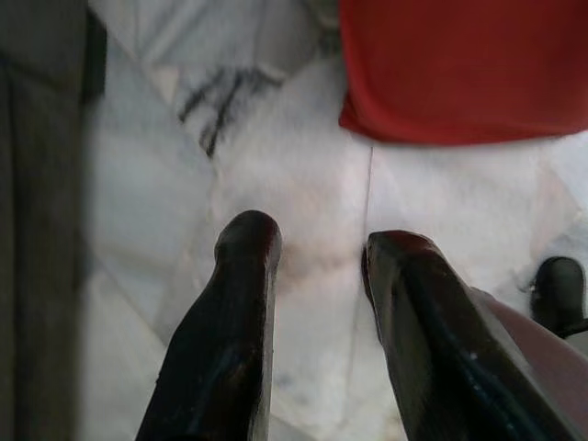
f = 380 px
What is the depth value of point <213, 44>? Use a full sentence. The z-distance from the camera to point <213, 44> is 63.9 centimetres.
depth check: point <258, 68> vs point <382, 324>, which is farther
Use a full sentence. Seen from the camera, of point <258, 68> and point <382, 324> the further one is point <258, 68>.
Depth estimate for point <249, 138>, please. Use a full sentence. In this image, the depth of point <249, 138> is roughly 64.3 centimetres.
